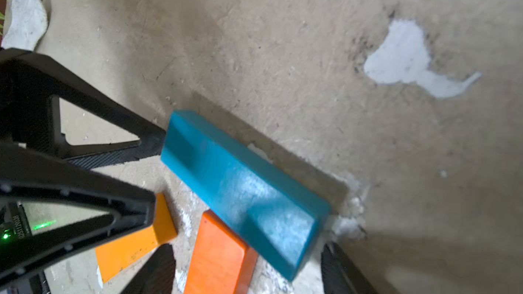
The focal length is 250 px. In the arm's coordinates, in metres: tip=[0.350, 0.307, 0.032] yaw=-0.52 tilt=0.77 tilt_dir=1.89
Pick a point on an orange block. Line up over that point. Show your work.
Orange block: at (212, 277)
Going straight down, the gripper lands at: (257, 249)
Gap right in the picture ≈ -0.027 m
Gap up in the picture ≈ -0.021 m
Picture right, in the arm's axes = (cos(yaw), sin(yaw)) = (cos(-0.52), sin(-0.52)) = (0.868, -0.497)
Picture up, in the arm's axes = (-sin(yaw), cos(yaw)) = (0.497, 0.868)
Move = gap right * picture right + gap up * picture up = -0.027 * (0.868, -0.497) + (-0.021) * (0.497, 0.868) = (-0.034, -0.005) m
Goal = tip + move = (0.350, 0.307) + (-0.034, -0.005) = (0.316, 0.302) m
Length of the move = sqrt((-0.034)^2 + (-0.005)^2) = 0.034 m
Lined up already (within 0.02 m)? 0.034 >= 0.02, so no
